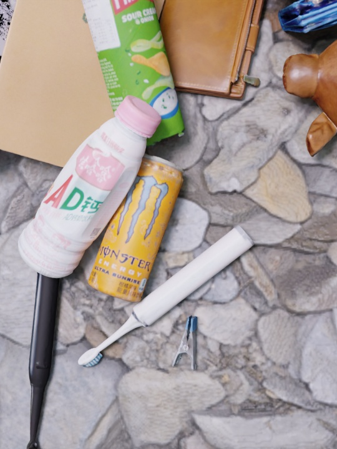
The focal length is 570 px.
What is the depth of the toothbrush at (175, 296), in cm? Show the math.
Edges: (80, 364), (247, 234)
True size across the line of sight ≈ 21.9 cm
Size in the image = √((247 - 80)² + (364 - 234)²) = 212 px
Distance from the camera = focal length × true size / size in the image = 570 × 21.9 / 212 = 58.9 cm
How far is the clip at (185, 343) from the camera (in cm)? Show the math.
Edges: (192, 315), (191, 369)
True size across the line of sight ≈ 5.5 cm
Size in the image = √((192 - 191)² + (369 - 315)²) = 54 px
Distance from the camera = focal length × true size / size in the image = 570 × 5.5 / 54 = 58.1 cm
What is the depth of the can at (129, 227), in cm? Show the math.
Edges: (161, 158), (112, 296)
True size across the line of sight ≈ 15.1 cm
Size in the image = √((161 - 112)² + (296 - 158)²) = 146 px
Distance from the camera = focal length × true size / size in the image = 570 × 15.1 / 146 = 59.0 cm
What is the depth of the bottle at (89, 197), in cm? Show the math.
Edges: (146, 103), (35, 271)
True size across the line of sight ≈ 19.9 cm
Size in the image = √((146 - 35)² + (271 - 103)²) = 201 px
Distance from the camera = focal length × true size / size in the image = 570 × 19.9 / 201 = 56.4 cm
